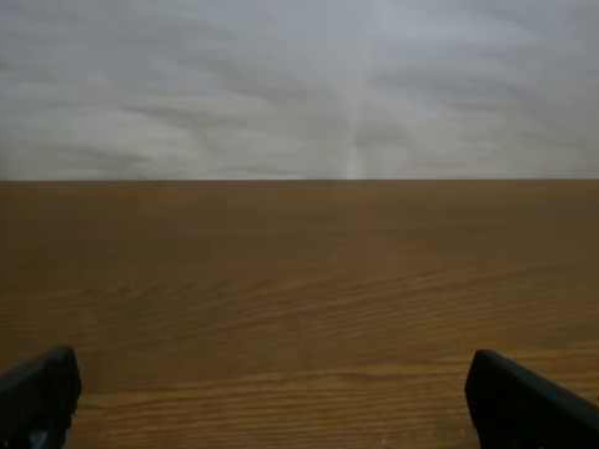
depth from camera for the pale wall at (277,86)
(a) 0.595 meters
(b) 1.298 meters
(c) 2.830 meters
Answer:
(a)
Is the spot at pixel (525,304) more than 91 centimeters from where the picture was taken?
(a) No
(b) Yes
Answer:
(a)
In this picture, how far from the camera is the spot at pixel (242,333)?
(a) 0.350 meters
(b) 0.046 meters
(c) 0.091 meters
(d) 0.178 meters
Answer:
(a)
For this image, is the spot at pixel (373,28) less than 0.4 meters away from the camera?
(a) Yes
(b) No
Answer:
(b)
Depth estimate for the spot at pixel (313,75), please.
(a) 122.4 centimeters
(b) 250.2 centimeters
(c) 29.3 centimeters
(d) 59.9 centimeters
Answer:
(d)
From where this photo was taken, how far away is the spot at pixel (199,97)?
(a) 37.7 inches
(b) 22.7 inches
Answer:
(b)
